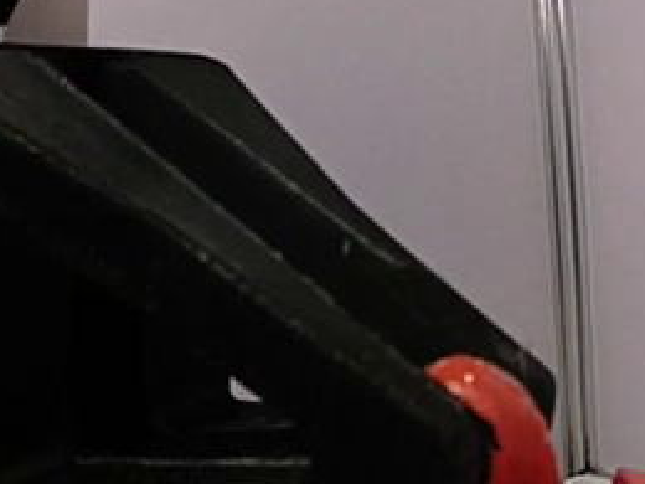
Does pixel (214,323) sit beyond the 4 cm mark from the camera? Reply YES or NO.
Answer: YES
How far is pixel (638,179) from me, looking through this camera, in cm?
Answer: 83.1
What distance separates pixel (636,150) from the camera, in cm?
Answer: 83.2
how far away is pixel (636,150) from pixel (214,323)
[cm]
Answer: 83.1
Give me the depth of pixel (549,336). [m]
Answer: 0.961
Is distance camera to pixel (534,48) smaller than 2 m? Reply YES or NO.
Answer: YES
